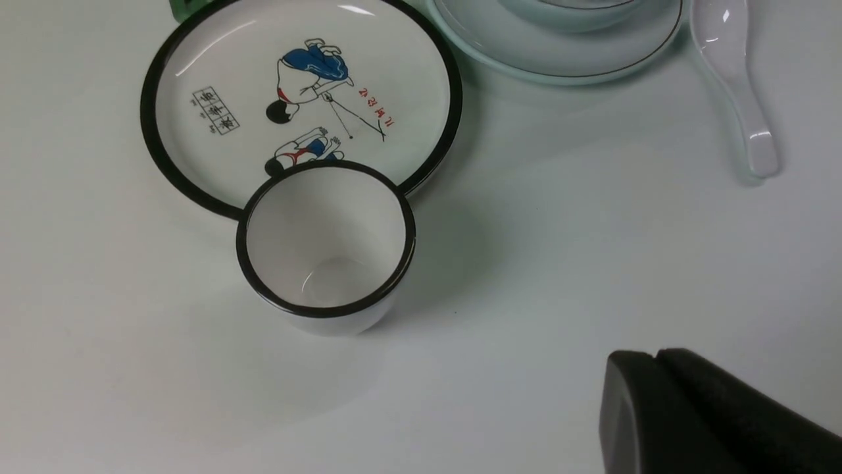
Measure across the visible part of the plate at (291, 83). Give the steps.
Physical size ≈ 18.7 cm
Edges: (141, 109), (460, 109)
Size in pixels = 460 − 141 = 319 px
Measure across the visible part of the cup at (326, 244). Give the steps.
Physical size ≈ 7.6 cm
Edges: (244, 211), (403, 276)
Size in pixels = √((403 − 244)² + (276 − 211)²) = 172 px
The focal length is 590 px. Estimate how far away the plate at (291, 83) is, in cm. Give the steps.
Depth = focal length × physical size / size in pixels = 590 × 18.7 / 319 = 34.6 cm
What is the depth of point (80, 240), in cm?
33.2
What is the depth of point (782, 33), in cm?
43.6
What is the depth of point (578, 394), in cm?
31.0
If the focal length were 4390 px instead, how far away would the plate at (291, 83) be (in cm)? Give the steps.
Depth = focal length × physical size / size in pixels = 4390 × 18.7 / 319 = 257.3 cm
